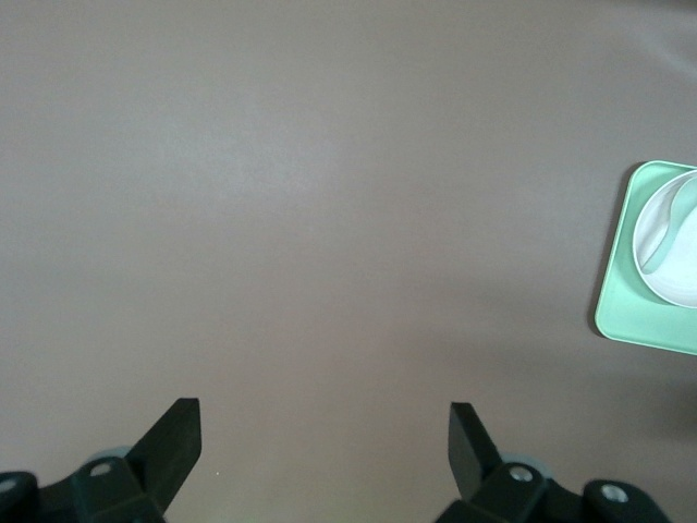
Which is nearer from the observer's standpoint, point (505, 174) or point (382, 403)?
point (505, 174)

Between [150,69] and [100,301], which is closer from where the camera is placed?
[150,69]

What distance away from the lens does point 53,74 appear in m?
0.633

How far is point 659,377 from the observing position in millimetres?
637

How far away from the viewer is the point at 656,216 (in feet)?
1.986

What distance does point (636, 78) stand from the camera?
59.5cm

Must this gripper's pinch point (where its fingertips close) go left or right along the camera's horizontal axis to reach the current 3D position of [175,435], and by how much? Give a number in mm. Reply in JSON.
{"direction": "left", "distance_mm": 44}

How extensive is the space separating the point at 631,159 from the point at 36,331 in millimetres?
956

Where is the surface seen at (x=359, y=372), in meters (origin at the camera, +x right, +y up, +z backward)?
(0.012, -0.165, -0.659)

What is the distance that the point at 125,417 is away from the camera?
68.6 cm

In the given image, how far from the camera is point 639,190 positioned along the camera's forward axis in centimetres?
60.7

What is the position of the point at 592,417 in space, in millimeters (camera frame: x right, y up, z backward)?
(373, -235, -648)

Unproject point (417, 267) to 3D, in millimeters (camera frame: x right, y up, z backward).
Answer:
(99, -2, -638)

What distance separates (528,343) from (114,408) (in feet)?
2.195

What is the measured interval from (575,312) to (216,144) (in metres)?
0.598

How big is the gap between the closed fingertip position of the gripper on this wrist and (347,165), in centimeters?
50.9

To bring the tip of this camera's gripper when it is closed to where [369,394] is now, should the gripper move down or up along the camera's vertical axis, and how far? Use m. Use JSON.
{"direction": "down", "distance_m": 0.140}

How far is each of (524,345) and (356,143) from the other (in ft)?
1.304

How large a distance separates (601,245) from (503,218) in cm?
15.1

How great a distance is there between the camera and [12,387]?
2.264 ft

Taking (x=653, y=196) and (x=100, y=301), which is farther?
(x=100, y=301)

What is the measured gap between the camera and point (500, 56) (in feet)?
1.972

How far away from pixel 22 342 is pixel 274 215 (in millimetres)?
468

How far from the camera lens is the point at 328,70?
61.4 cm

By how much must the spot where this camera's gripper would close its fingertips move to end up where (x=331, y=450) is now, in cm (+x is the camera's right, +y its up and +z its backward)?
(-2.2, -23.3, -51.0)
